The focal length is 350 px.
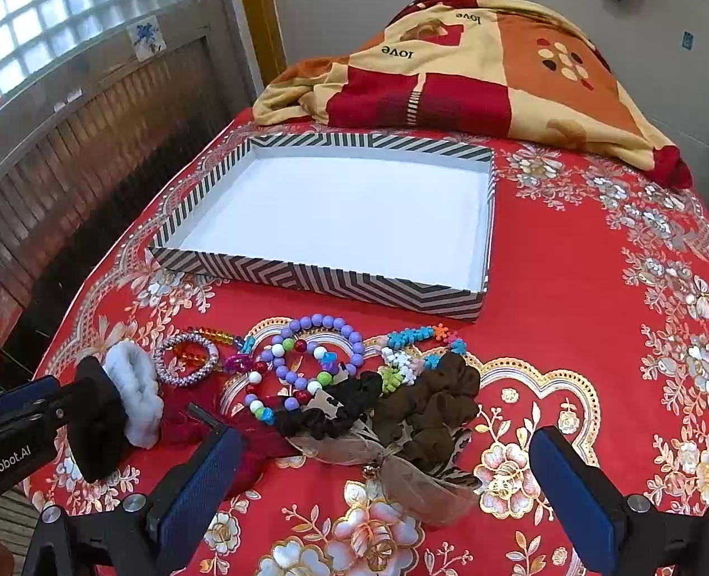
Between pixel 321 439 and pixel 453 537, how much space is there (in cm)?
10.0

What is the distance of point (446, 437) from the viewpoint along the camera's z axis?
0.601ft

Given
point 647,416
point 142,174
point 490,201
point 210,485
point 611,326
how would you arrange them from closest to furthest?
point 210,485 < point 647,416 < point 611,326 < point 490,201 < point 142,174

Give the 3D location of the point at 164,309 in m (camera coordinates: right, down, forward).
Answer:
(-0.189, 0.016, 0.306)

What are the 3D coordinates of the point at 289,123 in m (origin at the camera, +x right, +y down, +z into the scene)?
(-0.114, -0.287, 0.545)

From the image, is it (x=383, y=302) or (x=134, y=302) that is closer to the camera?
(x=383, y=302)

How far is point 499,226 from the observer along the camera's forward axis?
0.32 m

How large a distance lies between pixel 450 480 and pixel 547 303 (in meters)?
0.17

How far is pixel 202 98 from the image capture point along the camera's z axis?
632mm

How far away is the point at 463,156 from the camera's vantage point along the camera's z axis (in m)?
0.37

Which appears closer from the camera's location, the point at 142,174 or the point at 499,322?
the point at 499,322

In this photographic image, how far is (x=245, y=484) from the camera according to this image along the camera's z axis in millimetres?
188

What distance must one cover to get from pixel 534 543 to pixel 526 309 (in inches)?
7.01

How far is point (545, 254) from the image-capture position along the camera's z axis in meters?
0.29

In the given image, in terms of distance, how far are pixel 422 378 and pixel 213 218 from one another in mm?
310

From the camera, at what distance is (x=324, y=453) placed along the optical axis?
17.6cm

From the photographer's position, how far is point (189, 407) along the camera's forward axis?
0.21m

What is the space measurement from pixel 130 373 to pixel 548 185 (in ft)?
1.54

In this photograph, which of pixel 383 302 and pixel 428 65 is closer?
pixel 383 302

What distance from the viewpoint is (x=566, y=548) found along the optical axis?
136 mm

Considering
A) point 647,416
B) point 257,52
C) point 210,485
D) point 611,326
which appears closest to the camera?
point 210,485

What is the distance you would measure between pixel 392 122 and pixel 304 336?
36.0 centimetres

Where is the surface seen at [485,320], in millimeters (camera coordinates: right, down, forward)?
(101, 24, 252)
